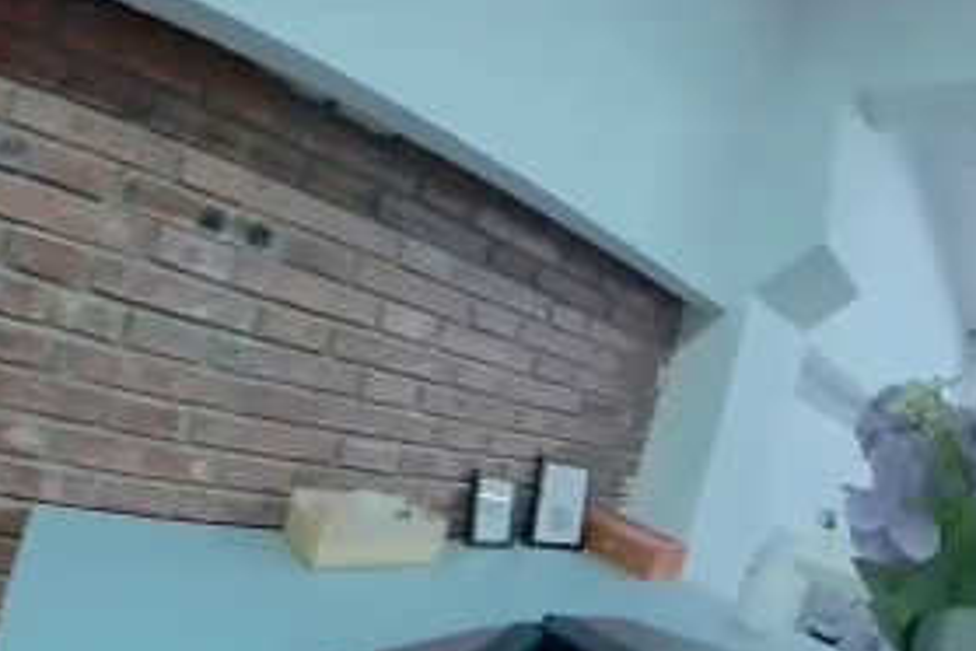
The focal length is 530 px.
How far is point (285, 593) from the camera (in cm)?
61.1
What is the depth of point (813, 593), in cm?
245.9
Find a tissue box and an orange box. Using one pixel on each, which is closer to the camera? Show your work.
Tissue box: at (327, 526), depth ≈ 70.0 cm
Orange box: at (631, 547), depth ≈ 113.4 cm
Comparison: 70.0 < 113.4
Closer to the camera: tissue box
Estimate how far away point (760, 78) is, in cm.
134.0
